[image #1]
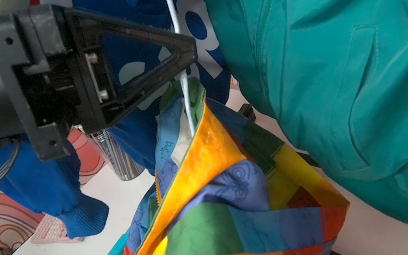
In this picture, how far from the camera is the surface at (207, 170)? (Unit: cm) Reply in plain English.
The surface at (207, 170) appears at a camera distance of 13.3cm.

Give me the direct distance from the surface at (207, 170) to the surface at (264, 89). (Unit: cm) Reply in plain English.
Going straight from the surface at (207, 170) to the surface at (264, 89) covers 16.9cm.

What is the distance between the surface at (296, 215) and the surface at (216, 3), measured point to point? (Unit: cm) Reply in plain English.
Measured point to point, the surface at (296, 215) and the surface at (216, 3) are 26.8cm apart.

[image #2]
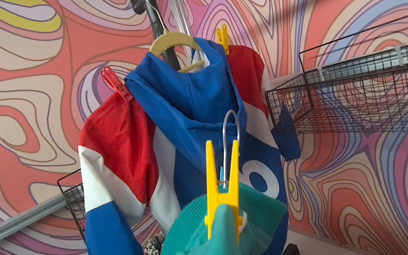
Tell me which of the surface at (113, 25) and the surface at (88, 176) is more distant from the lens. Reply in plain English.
Given the surface at (113, 25) and the surface at (88, 176), the farther one from the lens is the surface at (113, 25).

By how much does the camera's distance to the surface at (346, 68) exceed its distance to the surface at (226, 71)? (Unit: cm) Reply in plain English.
The surface at (346, 68) is farther from the camera than the surface at (226, 71) by 10.0cm.

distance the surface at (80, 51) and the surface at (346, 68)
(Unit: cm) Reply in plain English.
The surface at (346, 68) lies at a distance from the surface at (80, 51) of about 68.9cm.

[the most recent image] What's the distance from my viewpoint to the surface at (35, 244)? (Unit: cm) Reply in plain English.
From where the picture was taken, the surface at (35, 244) is about 65.3cm away.

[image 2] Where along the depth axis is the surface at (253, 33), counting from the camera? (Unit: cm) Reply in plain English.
The range from the camera to the surface at (253, 33) is 71.3cm.

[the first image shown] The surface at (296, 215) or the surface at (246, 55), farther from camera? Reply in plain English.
Ranking the surface at (296, 215) and the surface at (246, 55) by depth, the farther comes out as the surface at (246, 55).

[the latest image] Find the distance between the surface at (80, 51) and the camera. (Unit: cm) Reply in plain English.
The surface at (80, 51) sits 73.2cm from the camera.

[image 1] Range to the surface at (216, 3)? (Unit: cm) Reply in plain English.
The surface at (216, 3) appears at a camera distance of 33.1cm.

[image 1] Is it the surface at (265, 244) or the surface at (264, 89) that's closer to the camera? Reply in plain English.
Comparing the surface at (265, 244) and the surface at (264, 89), the smaller distance from the camera belongs to the surface at (265, 244).

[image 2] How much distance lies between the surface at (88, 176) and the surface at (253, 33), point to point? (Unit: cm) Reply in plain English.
The surface at (253, 33) lies at a distance from the surface at (88, 176) of about 56.9cm.

